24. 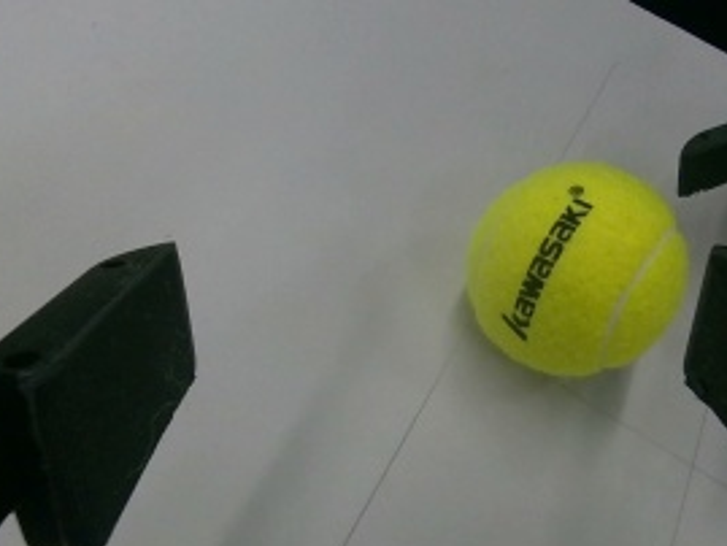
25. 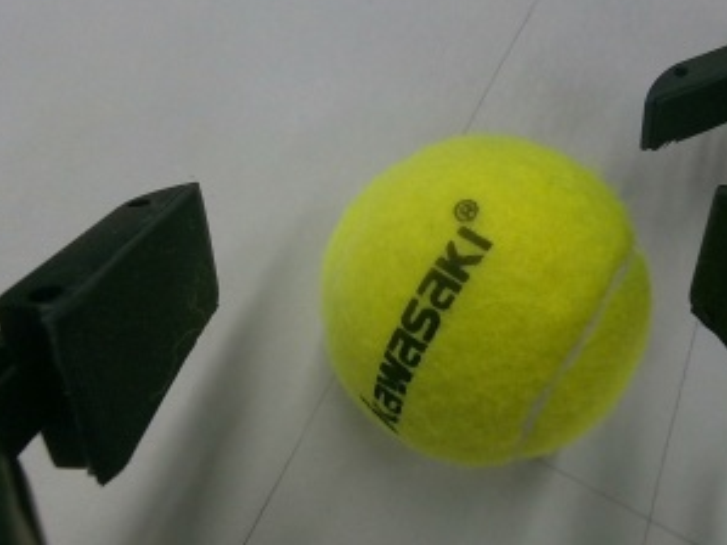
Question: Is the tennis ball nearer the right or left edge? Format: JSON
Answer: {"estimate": "right"}

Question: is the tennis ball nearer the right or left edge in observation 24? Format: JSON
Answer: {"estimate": "right"}

